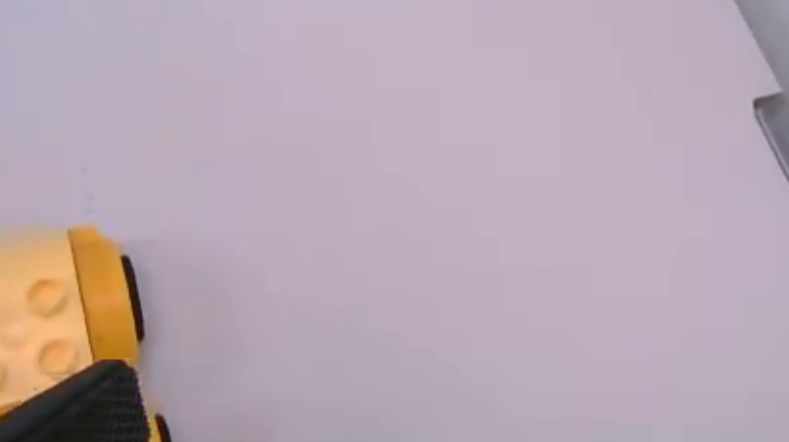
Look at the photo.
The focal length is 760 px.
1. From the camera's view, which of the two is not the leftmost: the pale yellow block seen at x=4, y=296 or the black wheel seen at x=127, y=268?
the black wheel
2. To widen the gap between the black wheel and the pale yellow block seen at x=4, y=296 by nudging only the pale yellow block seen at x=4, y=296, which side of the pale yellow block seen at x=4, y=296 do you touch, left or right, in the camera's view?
right
